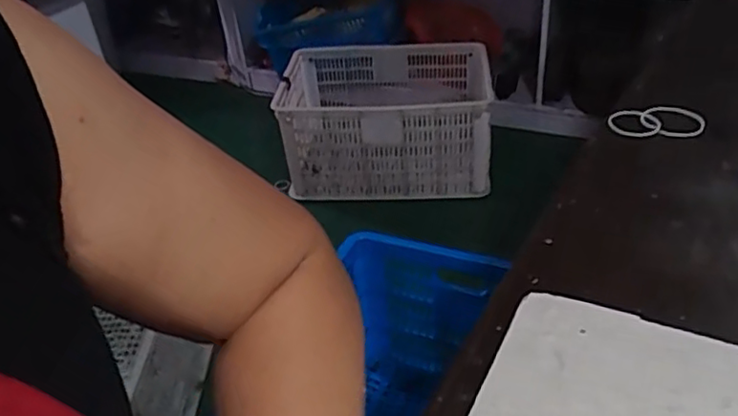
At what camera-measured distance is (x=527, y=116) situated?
1.873 metres

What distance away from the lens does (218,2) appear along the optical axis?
2095mm

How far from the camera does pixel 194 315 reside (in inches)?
11.59

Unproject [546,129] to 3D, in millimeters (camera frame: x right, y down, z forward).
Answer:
(523, -231, 1858)

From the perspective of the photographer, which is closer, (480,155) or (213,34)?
(480,155)

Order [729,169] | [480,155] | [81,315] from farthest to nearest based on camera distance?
[480,155], [729,169], [81,315]

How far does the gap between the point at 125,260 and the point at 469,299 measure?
0.936 meters

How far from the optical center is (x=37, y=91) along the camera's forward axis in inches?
8.55

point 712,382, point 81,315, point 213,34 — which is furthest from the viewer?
point 213,34

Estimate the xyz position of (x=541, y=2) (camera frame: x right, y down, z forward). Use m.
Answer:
(0.470, -0.560, 1.715)

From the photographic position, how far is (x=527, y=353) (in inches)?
15.45

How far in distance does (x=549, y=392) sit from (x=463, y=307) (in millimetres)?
789

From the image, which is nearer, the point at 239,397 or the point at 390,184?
the point at 239,397

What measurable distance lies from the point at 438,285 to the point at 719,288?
739 mm

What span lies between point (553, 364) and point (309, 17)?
180.8 cm

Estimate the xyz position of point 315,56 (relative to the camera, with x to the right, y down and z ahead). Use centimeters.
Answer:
(-15.3, -43.7, 183.1)

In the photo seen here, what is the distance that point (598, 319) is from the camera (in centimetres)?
41.1

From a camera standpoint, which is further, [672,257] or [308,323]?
[672,257]

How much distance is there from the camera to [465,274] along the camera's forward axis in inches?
43.98

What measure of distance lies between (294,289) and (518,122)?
5.556 ft

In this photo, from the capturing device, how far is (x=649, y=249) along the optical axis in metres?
0.470

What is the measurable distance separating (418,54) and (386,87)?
0.459ft

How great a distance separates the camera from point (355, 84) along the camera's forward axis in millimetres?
1908
